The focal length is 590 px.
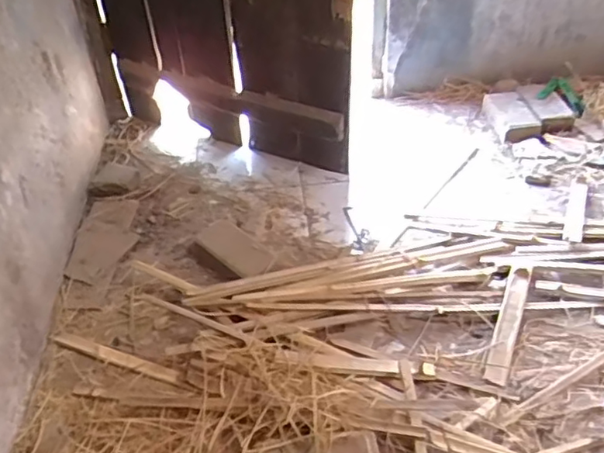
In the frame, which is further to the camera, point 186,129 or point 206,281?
point 186,129

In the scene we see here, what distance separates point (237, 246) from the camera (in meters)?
1.372

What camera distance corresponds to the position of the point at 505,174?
5.405 feet

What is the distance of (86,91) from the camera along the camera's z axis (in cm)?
167.2

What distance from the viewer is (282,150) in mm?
1702

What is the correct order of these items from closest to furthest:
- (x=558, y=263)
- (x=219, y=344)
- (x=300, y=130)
(x=219, y=344), (x=558, y=263), (x=300, y=130)

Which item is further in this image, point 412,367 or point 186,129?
point 186,129

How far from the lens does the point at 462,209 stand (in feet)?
4.897

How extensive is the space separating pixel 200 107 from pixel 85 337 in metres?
0.797

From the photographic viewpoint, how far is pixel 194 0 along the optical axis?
1.598 meters

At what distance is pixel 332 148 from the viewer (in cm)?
168.8

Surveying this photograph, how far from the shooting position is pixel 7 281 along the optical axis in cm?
109.9

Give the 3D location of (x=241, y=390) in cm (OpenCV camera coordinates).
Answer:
(-11.4, 30.8, 110.9)

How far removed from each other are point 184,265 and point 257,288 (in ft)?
0.742

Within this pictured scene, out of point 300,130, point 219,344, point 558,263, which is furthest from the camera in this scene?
point 300,130

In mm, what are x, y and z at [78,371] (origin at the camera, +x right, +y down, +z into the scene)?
(-449, 290, 1174)

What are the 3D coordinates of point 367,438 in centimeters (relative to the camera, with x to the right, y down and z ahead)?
(10.8, 35.2, 98.9)

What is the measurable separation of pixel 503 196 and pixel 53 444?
119.1cm

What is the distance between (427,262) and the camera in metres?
1.352

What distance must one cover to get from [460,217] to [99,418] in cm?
93.2

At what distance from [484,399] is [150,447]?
605 millimetres

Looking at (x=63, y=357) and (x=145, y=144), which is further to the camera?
(x=145, y=144)

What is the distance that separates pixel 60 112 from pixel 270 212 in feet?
1.905
